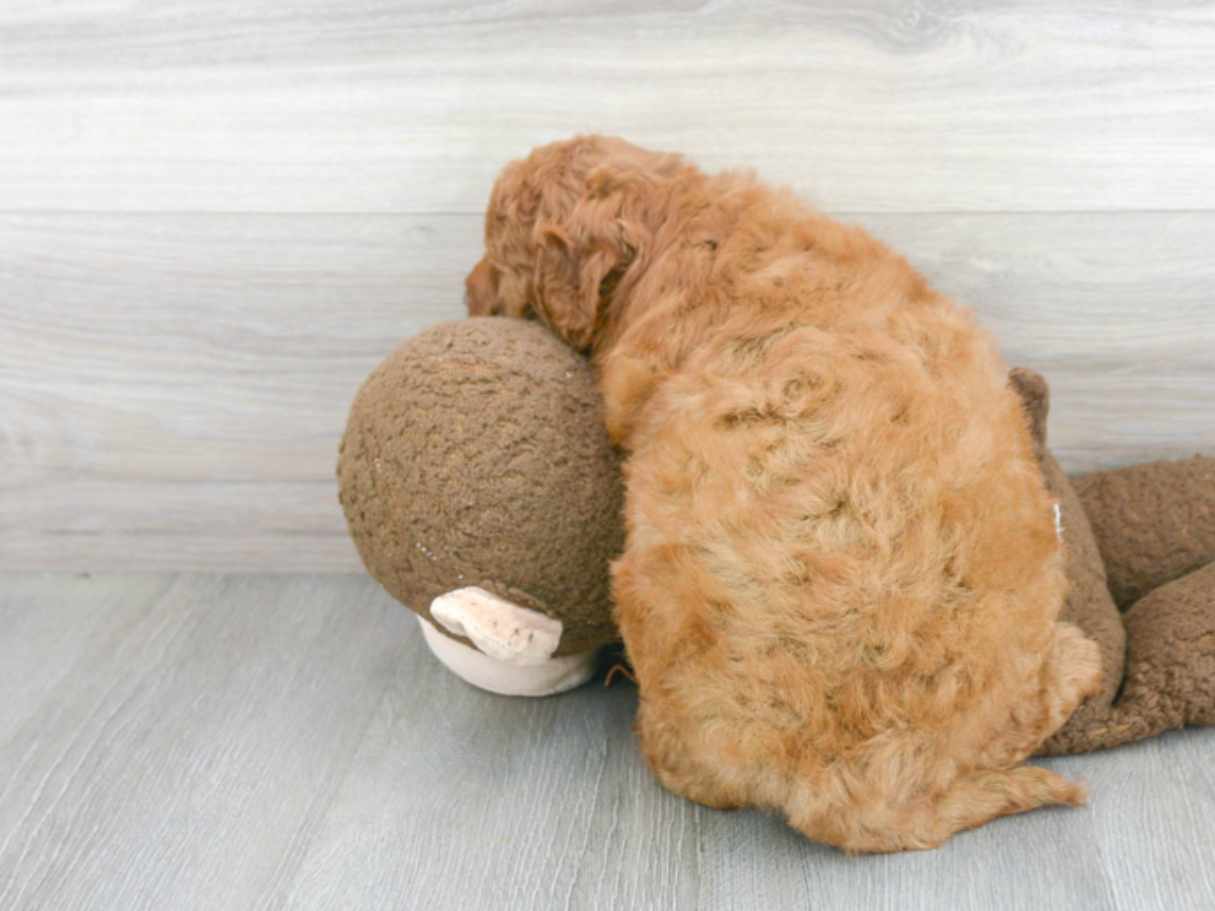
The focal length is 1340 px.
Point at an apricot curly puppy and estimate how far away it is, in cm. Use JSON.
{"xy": [802, 497], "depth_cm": 49.6}
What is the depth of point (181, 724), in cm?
62.4
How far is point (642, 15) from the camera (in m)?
0.659
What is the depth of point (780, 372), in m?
0.514
